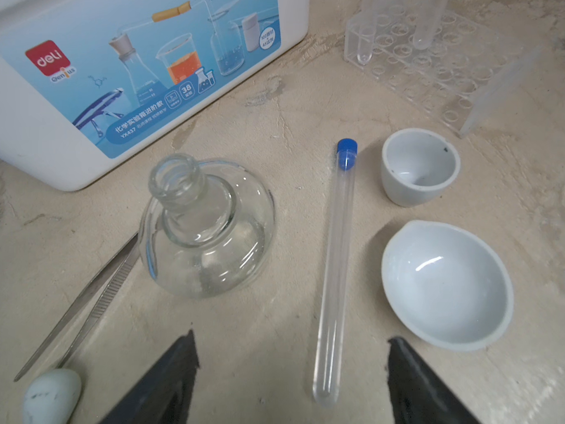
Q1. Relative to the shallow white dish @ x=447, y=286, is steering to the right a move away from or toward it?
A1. toward

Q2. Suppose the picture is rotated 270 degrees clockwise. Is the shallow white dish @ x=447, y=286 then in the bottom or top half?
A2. top

